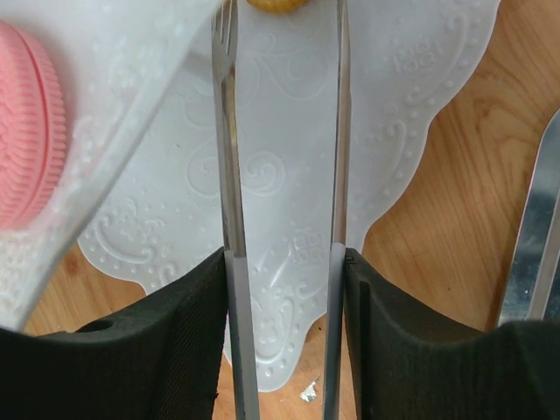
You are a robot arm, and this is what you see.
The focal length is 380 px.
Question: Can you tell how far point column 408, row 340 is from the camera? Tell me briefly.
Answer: Approximately 2.3 inches.

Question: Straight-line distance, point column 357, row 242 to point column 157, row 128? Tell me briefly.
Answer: Just about 5.2 inches.

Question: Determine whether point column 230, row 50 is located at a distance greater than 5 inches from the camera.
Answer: yes

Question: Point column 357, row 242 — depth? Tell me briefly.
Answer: Roughly 7.1 inches from the viewpoint.

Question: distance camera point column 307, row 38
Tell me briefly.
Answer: It's about 7.6 inches away.

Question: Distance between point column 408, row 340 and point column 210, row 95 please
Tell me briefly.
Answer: Somewhere around 7.3 inches.

